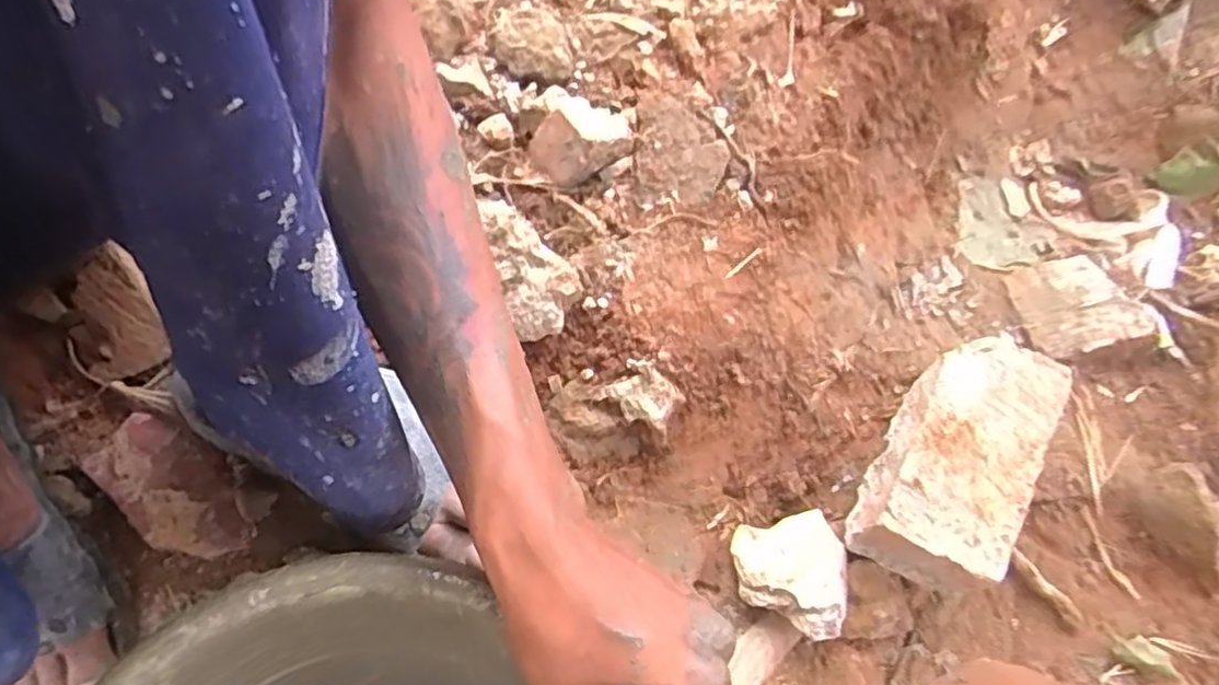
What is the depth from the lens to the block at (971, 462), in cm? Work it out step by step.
Edge pixels: (1009, 335), (909, 580)
True size across the line of sight ≈ 17.6 cm
Size in pixels = √((1009 - 909)² + (580 - 335)²) = 265 px
Focal length ≈ 730 px
Distance = focal length × true size / size in pixels = 730 × 17.6 / 265 = 48.5 cm
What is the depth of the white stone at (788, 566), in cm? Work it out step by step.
Edge pixels: (812, 509), (812, 641)
True size across the line of sight ≈ 8.9 cm
Size in pixels = 641 - 509 = 132 px
Distance = focal length × true size / size in pixels = 730 × 8.9 / 132 = 49.2 cm
